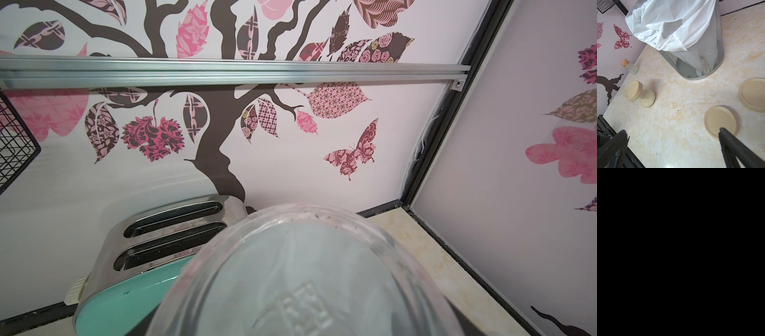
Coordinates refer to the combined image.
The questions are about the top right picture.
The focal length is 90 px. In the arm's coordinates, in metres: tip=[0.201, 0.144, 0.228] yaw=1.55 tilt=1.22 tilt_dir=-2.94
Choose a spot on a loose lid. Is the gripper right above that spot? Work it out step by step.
Loose lid: pixel (720, 122)
Where the gripper would land: (719, 153)
Error right in the picture: about 0.026 m
Error up in the picture: about 0.065 m
Picture right, in the arm's axes = (cos(yaw), sin(yaw)) = (cos(1.55), sin(1.55)) = (0.021, 1.000)
Picture up, in the arm's axes = (-sin(yaw), cos(yaw)) = (-1.000, 0.021)
Move = error right * picture right + error up * picture up = 0.026 * (0.021, 1.000) + 0.065 * (-1.000, 0.021) = (-0.064, 0.027) m
Target = tip + move = (0.201, 0.144) + (-0.064, 0.027) = (0.137, 0.171) m
Length of the move = sqrt((-0.064)^2 + 0.027^2) = 0.069 m
Lined up (within 0.02 m)? 0.069 >= 0.02, so no
